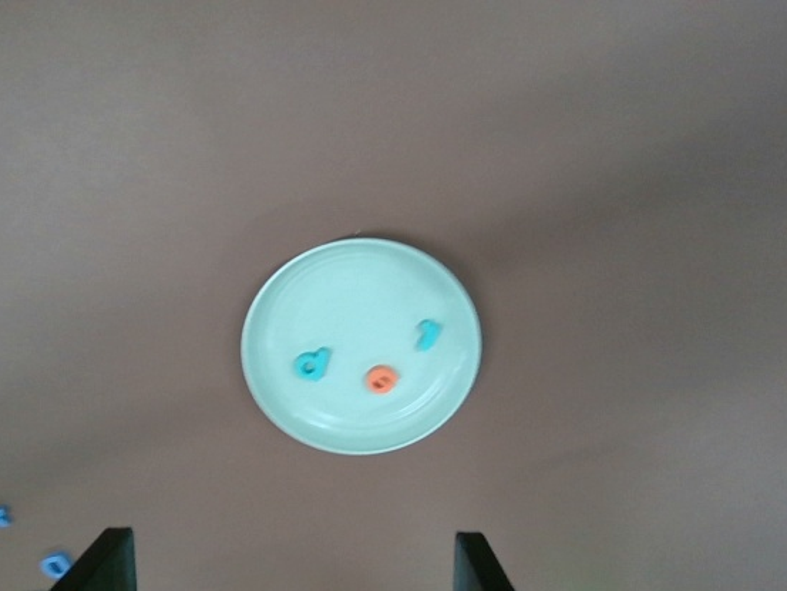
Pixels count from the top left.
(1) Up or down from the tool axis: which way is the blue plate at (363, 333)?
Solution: Up.
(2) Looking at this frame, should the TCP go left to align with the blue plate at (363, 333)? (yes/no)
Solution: No.
